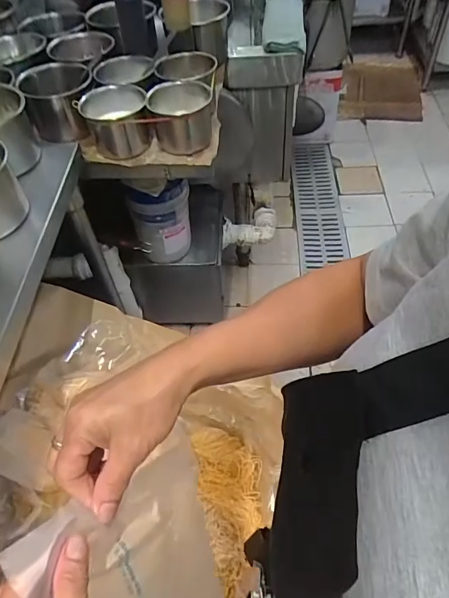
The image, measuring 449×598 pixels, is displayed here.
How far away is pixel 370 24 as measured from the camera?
197.4cm

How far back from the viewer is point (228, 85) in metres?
1.017

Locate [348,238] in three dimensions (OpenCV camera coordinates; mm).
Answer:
(511, -251, 1752)

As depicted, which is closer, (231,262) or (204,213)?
(204,213)

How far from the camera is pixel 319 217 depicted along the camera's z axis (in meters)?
1.755

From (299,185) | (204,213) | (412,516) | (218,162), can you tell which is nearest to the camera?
(412,516)

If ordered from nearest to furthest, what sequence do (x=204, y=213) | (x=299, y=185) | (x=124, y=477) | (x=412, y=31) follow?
(x=124, y=477) < (x=204, y=213) < (x=299, y=185) < (x=412, y=31)

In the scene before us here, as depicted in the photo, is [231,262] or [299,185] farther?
[299,185]

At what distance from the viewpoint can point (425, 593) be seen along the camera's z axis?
0.163 metres

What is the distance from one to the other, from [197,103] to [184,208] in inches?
12.66

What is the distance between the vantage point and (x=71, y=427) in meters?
0.288

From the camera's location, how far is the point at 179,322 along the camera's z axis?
1.420m

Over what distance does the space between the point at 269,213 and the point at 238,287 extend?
0.408 m

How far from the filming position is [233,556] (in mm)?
582

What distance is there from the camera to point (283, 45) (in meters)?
0.975

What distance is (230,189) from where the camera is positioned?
4.457 feet

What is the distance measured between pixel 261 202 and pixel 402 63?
1.486m

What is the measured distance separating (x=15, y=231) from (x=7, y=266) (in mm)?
55

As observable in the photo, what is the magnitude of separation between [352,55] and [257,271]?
3.648ft

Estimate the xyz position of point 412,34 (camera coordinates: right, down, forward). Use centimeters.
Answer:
(97.1, -137.1, 219.6)

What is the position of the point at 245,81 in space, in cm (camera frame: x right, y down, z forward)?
(5.3, -53.8, 104.6)

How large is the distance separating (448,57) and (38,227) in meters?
2.145
